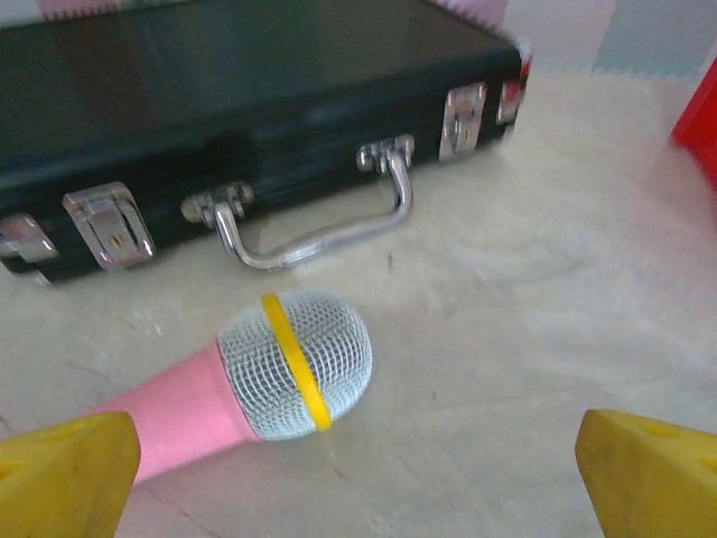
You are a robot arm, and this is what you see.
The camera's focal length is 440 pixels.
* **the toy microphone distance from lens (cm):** 13.6
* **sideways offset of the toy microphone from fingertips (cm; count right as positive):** -1.9
